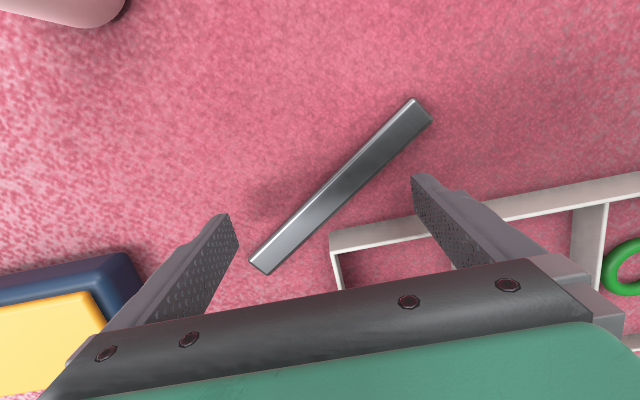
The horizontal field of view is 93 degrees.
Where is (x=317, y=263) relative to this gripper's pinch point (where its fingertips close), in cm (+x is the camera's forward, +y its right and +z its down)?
(4.4, -0.2, 4.1)

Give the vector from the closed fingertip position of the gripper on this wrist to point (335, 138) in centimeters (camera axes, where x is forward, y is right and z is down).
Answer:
(1.1, 0.9, -4.7)

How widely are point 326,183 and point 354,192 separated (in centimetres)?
2.0

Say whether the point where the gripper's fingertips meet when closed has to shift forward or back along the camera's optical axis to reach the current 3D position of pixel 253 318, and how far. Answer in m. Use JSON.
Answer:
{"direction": "back", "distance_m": 0.114}

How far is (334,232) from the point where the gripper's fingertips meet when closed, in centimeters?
3.6

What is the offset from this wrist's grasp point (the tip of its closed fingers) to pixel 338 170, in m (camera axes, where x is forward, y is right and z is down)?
(0.012, 0.011, -0.027)

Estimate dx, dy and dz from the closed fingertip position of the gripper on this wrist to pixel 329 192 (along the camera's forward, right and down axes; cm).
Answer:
(1.5, 0.6, -1.2)

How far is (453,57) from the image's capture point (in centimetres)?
17.9

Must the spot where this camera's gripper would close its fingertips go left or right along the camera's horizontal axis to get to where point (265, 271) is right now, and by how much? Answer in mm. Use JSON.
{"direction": "left", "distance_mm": 41}

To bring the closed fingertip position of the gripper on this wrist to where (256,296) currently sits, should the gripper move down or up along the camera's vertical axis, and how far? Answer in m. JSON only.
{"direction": "down", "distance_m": 0.069}

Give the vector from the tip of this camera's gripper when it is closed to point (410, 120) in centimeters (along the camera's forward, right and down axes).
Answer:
(-0.1, 5.4, -5.6)

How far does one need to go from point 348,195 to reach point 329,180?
16mm

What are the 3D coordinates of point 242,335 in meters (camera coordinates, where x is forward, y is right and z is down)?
(0.067, -0.017, 0.030)

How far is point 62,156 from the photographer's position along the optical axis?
201 mm

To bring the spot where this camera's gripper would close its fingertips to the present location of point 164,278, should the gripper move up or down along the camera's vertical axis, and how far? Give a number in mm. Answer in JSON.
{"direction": "down", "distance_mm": 24}

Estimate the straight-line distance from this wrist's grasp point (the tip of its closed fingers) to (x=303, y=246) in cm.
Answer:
4.9

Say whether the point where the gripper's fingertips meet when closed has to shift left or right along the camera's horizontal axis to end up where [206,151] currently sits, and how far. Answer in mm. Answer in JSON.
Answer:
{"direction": "left", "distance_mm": 75}

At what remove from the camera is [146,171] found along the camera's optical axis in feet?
0.671

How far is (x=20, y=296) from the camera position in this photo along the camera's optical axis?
19.9 cm

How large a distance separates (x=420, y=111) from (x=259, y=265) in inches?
5.92
